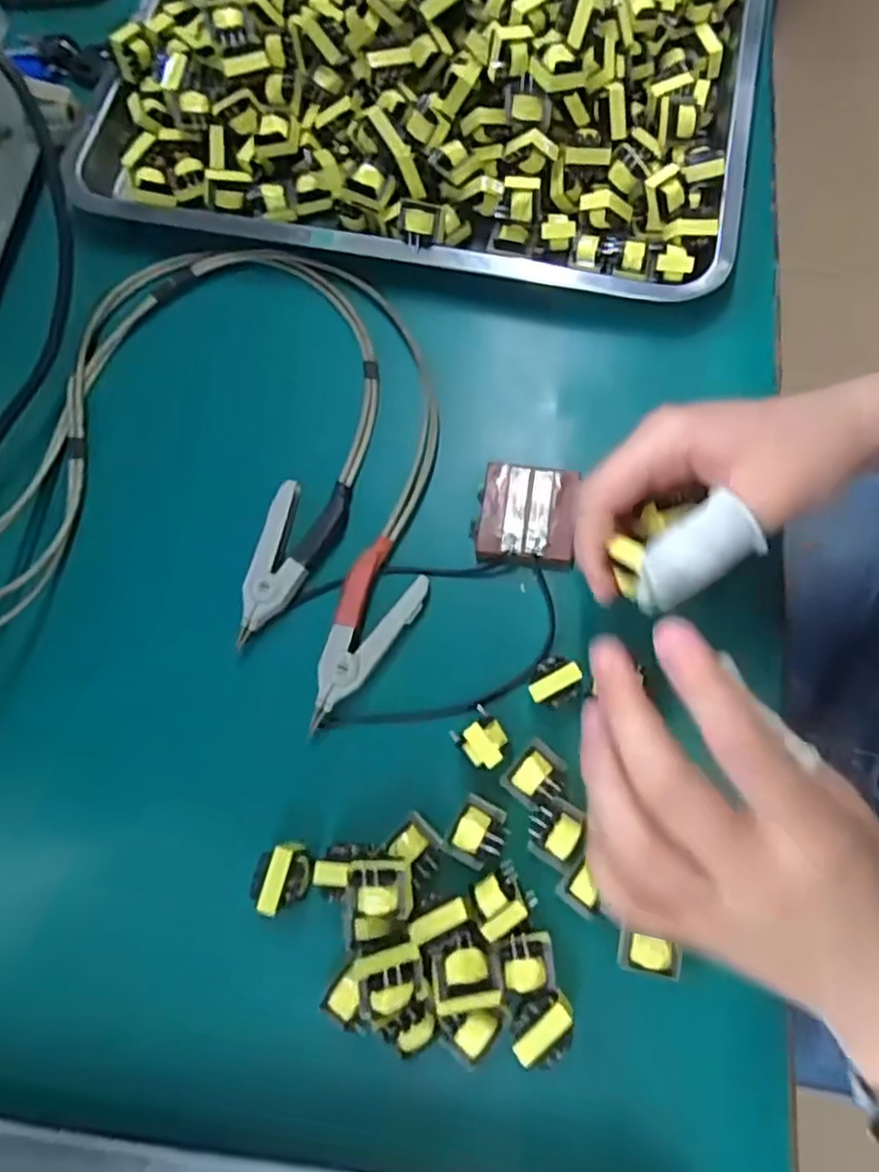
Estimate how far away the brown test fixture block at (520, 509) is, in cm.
35.2
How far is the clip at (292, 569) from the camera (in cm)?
34.6
